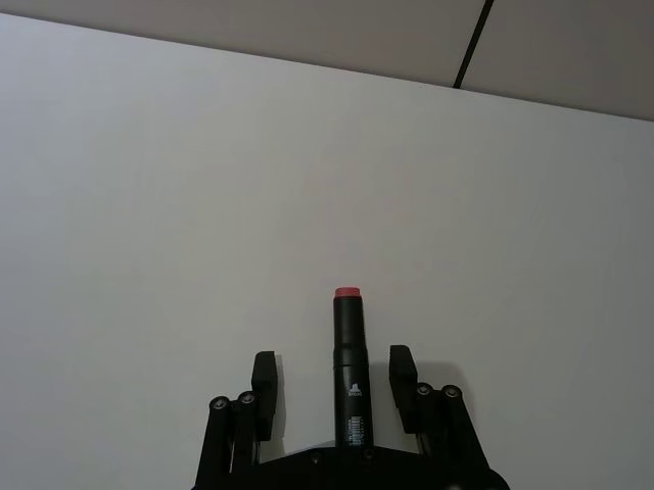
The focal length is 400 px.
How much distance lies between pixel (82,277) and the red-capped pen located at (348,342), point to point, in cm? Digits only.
14.6
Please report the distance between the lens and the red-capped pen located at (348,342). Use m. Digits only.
0.171
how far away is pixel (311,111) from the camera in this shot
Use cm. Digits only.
26.5
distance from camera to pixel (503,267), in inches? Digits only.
9.1
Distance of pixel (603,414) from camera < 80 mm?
No.
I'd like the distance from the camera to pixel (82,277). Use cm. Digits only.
21.1
